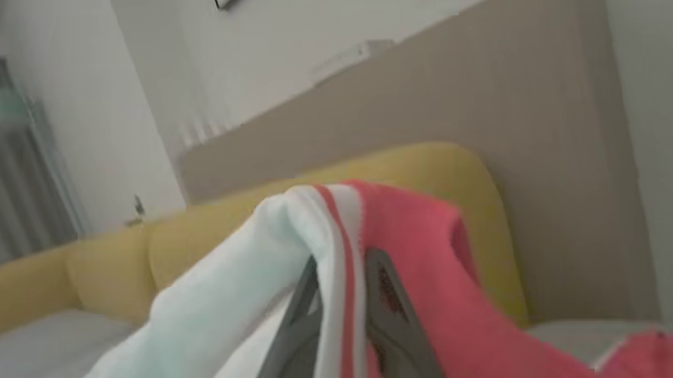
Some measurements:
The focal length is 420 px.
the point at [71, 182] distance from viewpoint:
2.8 m
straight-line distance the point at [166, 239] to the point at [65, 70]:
1.5 m
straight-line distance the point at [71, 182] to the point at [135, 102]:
1.4 m
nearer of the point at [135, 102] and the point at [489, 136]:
The point at [489, 136]
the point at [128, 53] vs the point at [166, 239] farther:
The point at [128, 53]
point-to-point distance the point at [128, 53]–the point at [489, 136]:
1.5 m
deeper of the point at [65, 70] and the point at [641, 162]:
The point at [65, 70]
